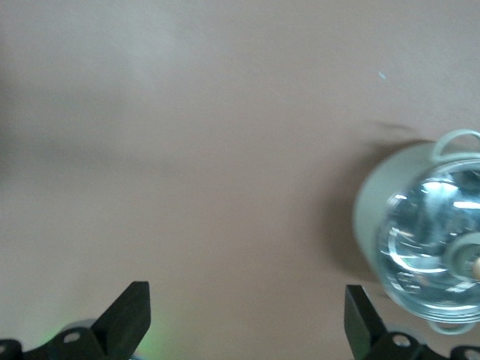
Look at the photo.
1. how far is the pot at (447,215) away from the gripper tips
37.5 cm.
